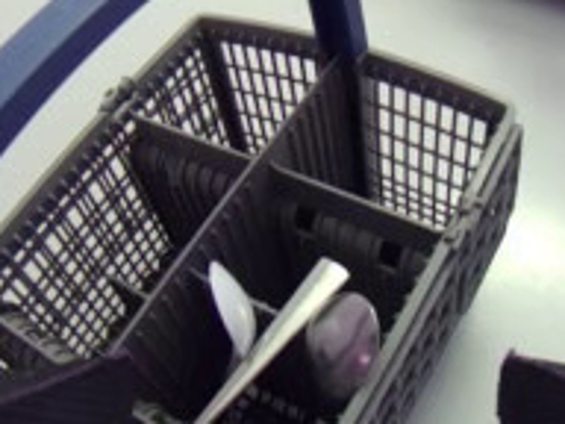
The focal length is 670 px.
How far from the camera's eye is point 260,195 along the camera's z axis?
25.2 cm

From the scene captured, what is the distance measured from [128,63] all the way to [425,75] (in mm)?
280

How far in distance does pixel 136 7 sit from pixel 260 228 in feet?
0.42

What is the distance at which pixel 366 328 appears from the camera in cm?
21.1

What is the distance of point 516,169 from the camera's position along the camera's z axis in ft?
0.84

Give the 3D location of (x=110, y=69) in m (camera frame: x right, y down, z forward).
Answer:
(-0.126, -0.103, 0.467)

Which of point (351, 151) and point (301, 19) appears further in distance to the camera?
point (301, 19)

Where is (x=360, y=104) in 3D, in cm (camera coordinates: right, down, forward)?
(3.3, -4.5, 27.6)

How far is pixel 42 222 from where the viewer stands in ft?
0.83

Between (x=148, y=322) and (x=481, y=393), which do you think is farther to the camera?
(x=481, y=393)

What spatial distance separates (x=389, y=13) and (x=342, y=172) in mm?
206

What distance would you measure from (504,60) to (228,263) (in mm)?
261

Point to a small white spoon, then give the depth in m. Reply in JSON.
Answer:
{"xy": [342, 337], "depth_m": 0.210}

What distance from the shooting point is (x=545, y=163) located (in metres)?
0.36

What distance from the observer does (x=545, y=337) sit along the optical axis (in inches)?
11.78

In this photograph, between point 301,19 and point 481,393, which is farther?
point 301,19

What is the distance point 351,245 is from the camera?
25.5cm

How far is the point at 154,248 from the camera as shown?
0.31 meters
